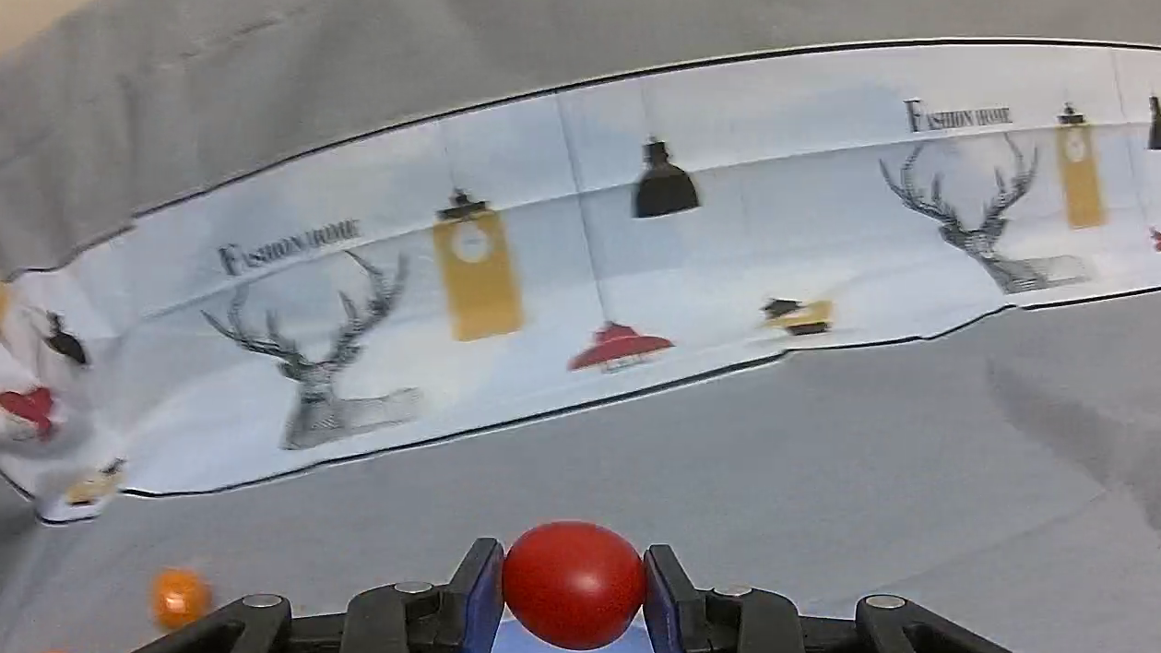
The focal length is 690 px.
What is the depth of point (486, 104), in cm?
52.8
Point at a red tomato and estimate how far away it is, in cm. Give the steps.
Position in the image: (573, 579)
Edges: (544, 639), (600, 527)
Size in pixels = sqrt((600 - 544)**2 + (639 - 527)**2) = 125 px
Physical size ~ 2.5 cm
Depth = focal length * physical size / size in pixels = 690 * 2.5 / 125 = 13.8 cm
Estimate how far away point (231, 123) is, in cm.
50.3
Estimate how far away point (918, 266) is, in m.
0.556
